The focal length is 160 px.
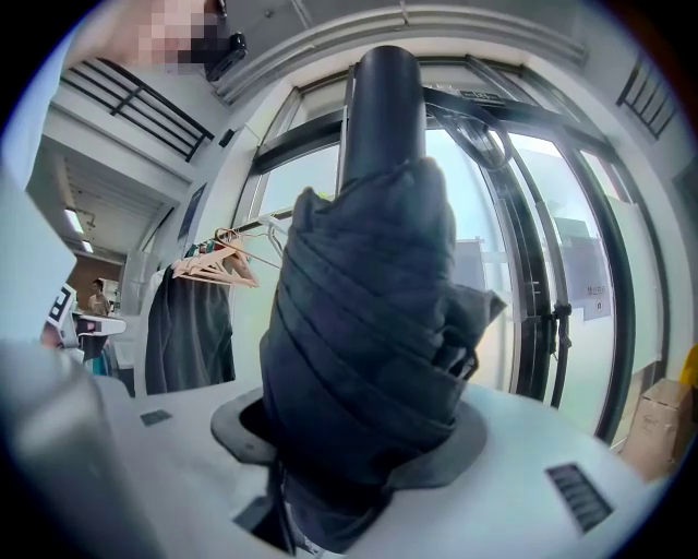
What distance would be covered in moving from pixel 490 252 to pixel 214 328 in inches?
52.37

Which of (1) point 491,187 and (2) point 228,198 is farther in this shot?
(2) point 228,198

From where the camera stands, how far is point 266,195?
3.798ft

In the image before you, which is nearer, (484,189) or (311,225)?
(311,225)

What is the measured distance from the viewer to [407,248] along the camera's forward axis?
0.05 metres

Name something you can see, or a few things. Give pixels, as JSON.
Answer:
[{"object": "folded black umbrella", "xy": [364, 349]}]

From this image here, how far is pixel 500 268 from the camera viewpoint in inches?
20.51

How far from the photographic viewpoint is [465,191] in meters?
0.61

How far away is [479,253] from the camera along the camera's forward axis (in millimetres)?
559

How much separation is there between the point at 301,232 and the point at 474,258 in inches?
28.48

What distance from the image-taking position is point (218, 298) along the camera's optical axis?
755mm

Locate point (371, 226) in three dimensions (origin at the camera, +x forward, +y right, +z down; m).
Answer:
(0.054, 0.007, -0.019)

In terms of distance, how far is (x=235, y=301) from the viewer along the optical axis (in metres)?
0.99

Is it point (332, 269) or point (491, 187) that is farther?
point (491, 187)

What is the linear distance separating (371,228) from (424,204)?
2.1 centimetres

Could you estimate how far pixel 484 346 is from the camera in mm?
499

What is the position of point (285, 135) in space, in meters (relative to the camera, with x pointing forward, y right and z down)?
(1.060, -0.545, -1.241)

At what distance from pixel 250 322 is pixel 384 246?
108.1 centimetres
